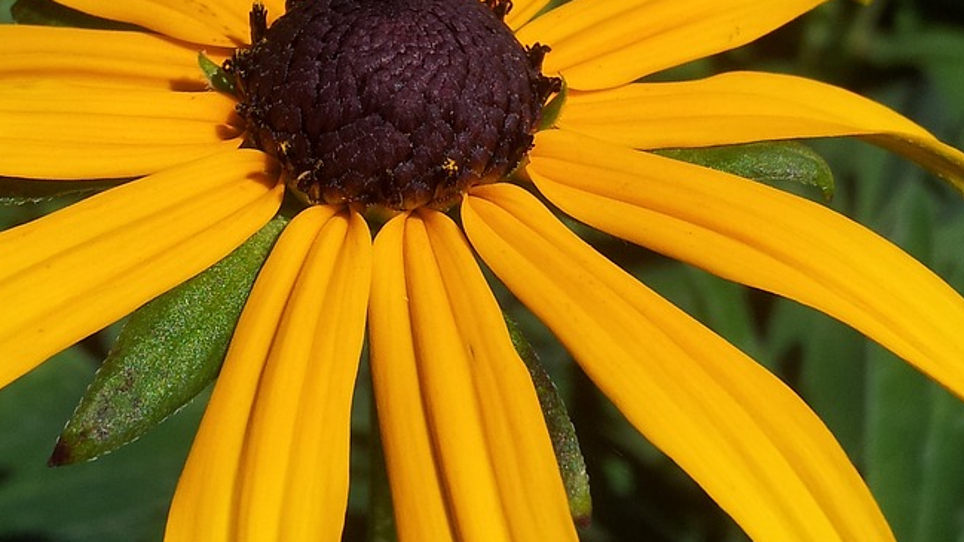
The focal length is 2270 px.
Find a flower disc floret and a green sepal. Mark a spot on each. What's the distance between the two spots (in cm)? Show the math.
Flower disc floret: pixel (389, 89), depth: about 11.7 cm
Green sepal: pixel (164, 354), depth: about 10.9 cm
Difference in the image plane: about 1.7 cm
Depth difference = 11.7 - 10.9 = 0.8 cm
Total distance = sqrt(difference in the image plane^2 + depth difference^2) = sqrt(1.7^2 + 0.8^2) = 1.9 cm
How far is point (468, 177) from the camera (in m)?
0.119
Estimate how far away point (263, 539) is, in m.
0.101
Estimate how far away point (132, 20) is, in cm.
12.8
